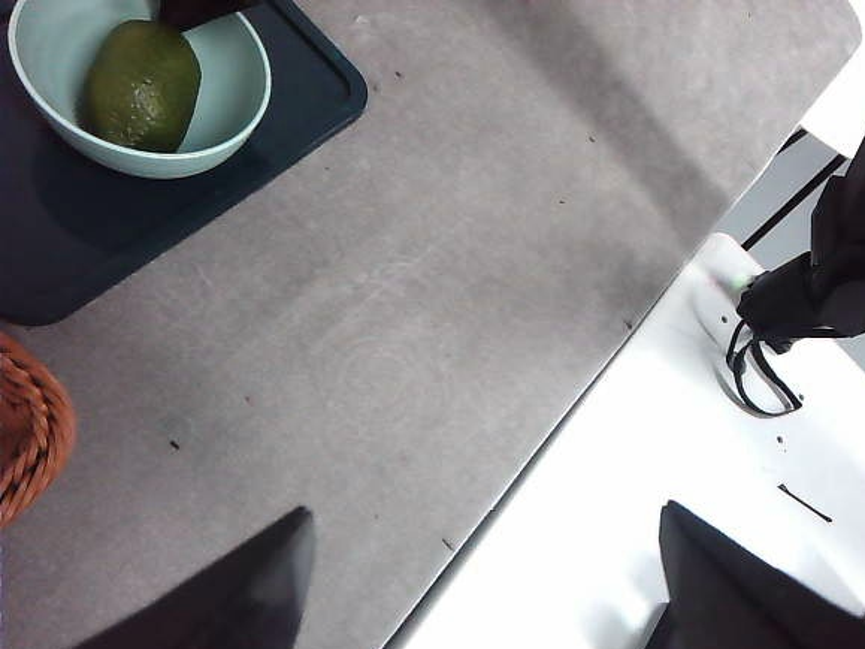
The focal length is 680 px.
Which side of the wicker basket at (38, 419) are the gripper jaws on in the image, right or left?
right
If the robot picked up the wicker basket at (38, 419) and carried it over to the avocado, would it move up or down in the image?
up
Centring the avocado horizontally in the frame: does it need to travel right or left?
right
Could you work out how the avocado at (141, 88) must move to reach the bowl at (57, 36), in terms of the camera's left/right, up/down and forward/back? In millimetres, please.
left: 44 / up: 28 / back: 1
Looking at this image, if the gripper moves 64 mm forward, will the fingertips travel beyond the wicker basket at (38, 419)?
nope
